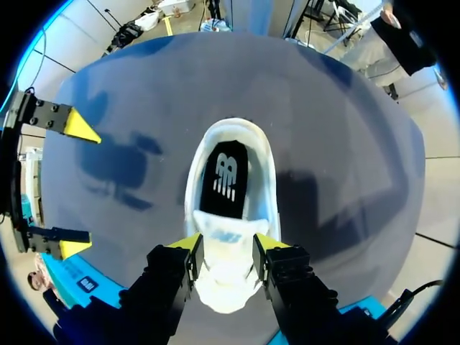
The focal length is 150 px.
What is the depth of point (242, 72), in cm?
22.3
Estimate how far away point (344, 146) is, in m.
0.216
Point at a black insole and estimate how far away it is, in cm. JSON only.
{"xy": [226, 170], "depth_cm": 18.1}
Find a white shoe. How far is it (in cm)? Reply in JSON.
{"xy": [231, 192], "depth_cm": 18.7}
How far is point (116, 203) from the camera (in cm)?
23.7
